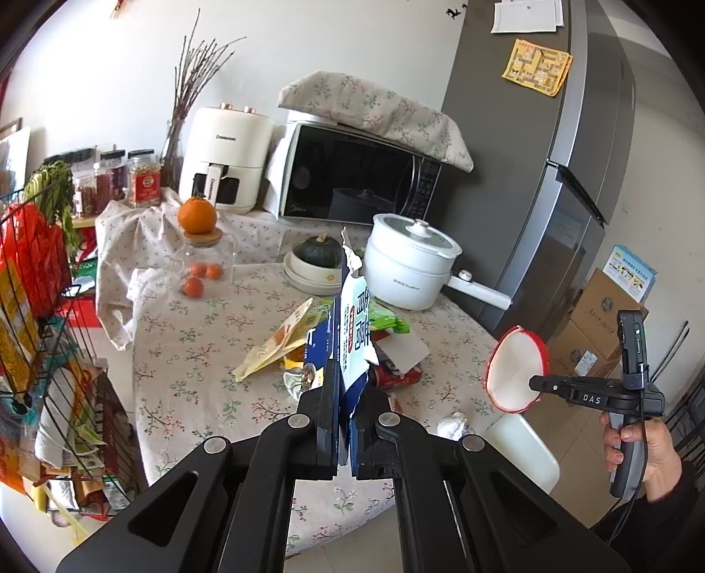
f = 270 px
Operator: farther from camera: the spot at pixel <170, 194> than the spot at pixel <494, 280>?
Robot: no
Operator: What's nearer the camera in this picture, the spot at pixel <360, 150> or the spot at pixel <469, 378>? Tell me briefly.
Robot: The spot at pixel <469, 378> is the nearer one.
Operator: How far does the spot at pixel <524, 399> lie from the point of view of this shot? (in cm) Tell me briefly.
Robot: Maybe 27.0 centimetres.
Operator: camera to the spot at pixel <191, 299> distance pls
(in cm) Tell me briefly.
Robot: Maybe 50.2 centimetres.
Operator: How far away does the spot at pixel <406, 246> sit from the point where this was shot? (in cm) Tell me briefly.
Robot: About 59.0 centimetres from the camera.
